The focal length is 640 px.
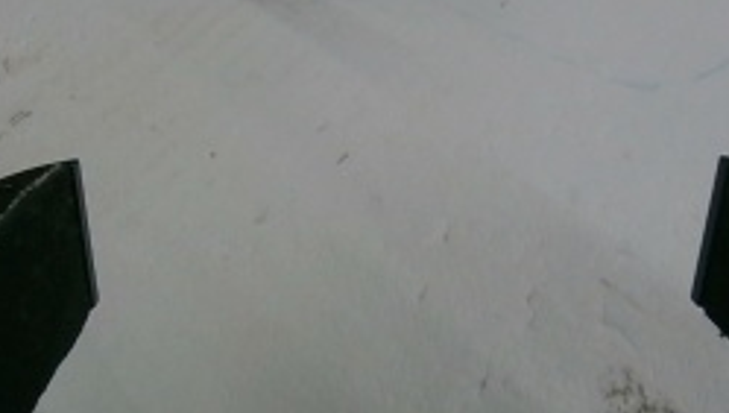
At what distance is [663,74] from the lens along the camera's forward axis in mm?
209

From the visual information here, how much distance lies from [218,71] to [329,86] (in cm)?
4.4

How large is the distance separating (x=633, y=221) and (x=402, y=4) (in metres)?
0.115

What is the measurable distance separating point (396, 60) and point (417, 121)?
0.096ft

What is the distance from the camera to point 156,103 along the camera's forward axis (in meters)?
0.225

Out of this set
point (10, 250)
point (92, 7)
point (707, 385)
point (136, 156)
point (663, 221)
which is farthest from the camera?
point (92, 7)

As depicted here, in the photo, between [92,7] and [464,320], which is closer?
[464,320]

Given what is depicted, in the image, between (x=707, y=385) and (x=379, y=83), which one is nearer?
(x=707, y=385)

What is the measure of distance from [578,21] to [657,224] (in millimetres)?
82

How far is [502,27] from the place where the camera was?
22.8cm

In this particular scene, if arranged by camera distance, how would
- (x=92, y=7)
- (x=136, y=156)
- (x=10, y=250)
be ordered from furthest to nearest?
(x=92, y=7), (x=136, y=156), (x=10, y=250)

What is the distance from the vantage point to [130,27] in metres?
0.249

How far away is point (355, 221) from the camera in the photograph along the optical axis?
19.2 cm

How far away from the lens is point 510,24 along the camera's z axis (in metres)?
0.228

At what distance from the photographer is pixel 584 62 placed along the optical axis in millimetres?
215

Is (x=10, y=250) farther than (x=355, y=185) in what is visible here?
No

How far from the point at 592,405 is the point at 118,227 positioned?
144 millimetres

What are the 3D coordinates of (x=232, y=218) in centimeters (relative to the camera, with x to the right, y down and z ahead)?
(-4.1, 0.3, 19.7)

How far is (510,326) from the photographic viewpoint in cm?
17.1

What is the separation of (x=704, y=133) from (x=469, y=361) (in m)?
0.101

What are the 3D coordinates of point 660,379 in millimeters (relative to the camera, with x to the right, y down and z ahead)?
(71, 41, 161)

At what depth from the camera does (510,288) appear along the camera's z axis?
6.94 inches

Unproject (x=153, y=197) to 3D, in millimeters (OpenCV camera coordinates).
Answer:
(-69, -3, 203)
